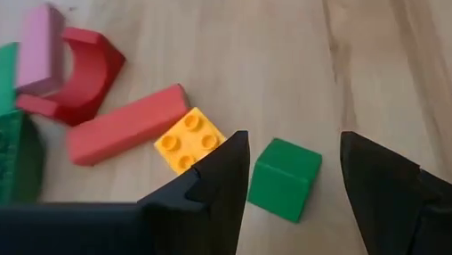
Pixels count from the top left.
If this photo were flipped horizontally, left to right, would the yellow block at pixel 192,137 be on the right or left side of the long pink block at pixel 40,54? -> Left
From the camera's view, does putting your hand on the right side of the long pink block at pixel 40,54 and pushing move the long pink block at pixel 40,54 toward the small green block at pixel 287,164? -> No
If the small green block at pixel 287,164 and the yellow block at pixel 192,137 traded places, would the yellow block at pixel 192,137 then be on the right or left of the small green block at pixel 287,164 in the photo? -> Right
